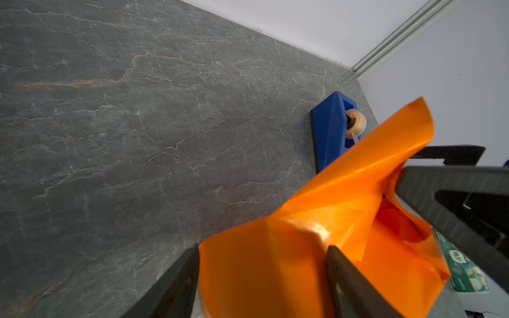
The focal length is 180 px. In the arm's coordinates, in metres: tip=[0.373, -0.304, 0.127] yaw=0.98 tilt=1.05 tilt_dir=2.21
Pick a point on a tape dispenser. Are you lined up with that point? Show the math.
Tape dispenser: pixel (329, 129)
Spot straight below the gripper: (256, 260)
Error right in the picture ≈ 0.188 m
Error up in the picture ≈ 0.187 m
Picture right, in the arm's axes = (cos(yaw), sin(yaw)) = (cos(0.98), sin(0.98)) = (0.557, 0.830)
Picture up, in the arm's axes = (-sin(yaw), cos(yaw)) = (-0.830, 0.557)
Move = error right × picture right + error up × picture up = 0.188 × (0.557, 0.830) + 0.187 × (-0.830, 0.557) = (-0.050, 0.260) m
New position = tip + move = (0.373, -0.304) + (-0.050, 0.260) = (0.323, -0.044) m
Distance to move = √((-0.050)² + 0.260²) = 0.265 m
Lined up (within 0.02 m)? 0.265 ≥ 0.02, so no
